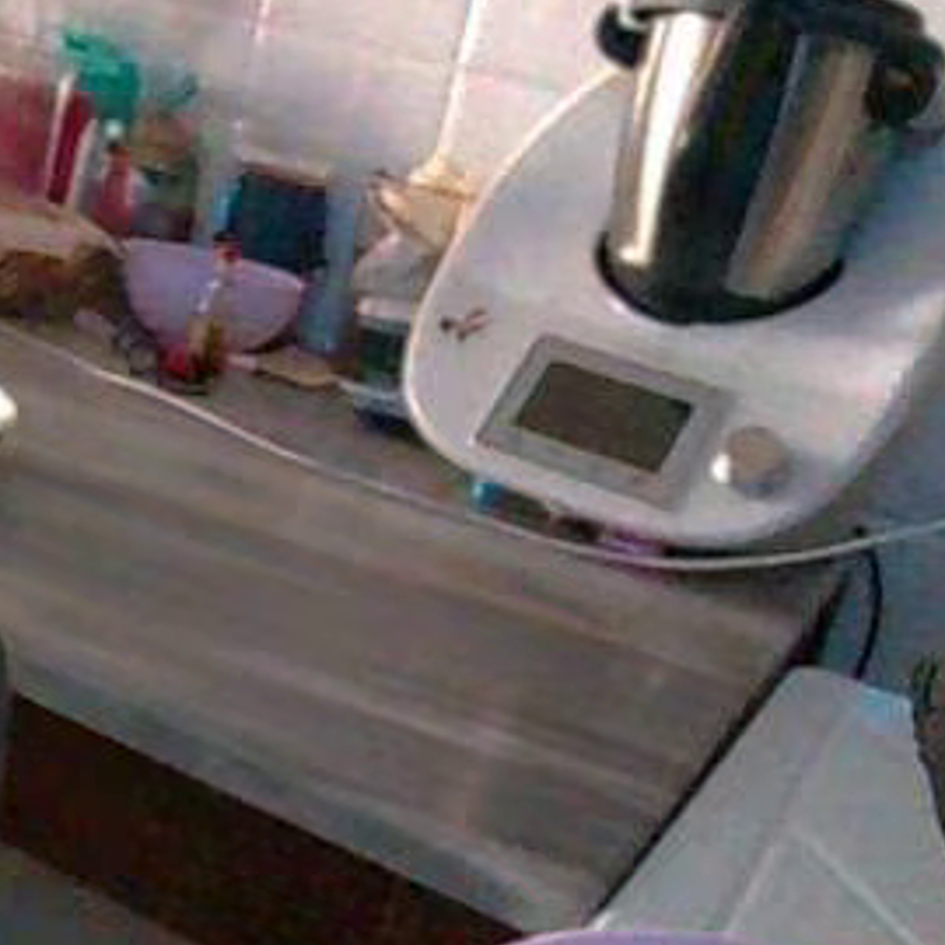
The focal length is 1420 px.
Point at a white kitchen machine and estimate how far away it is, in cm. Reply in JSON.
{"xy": [659, 341], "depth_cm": 78.8}
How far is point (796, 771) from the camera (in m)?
0.531
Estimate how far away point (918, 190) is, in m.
0.784
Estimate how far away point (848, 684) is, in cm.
66.9
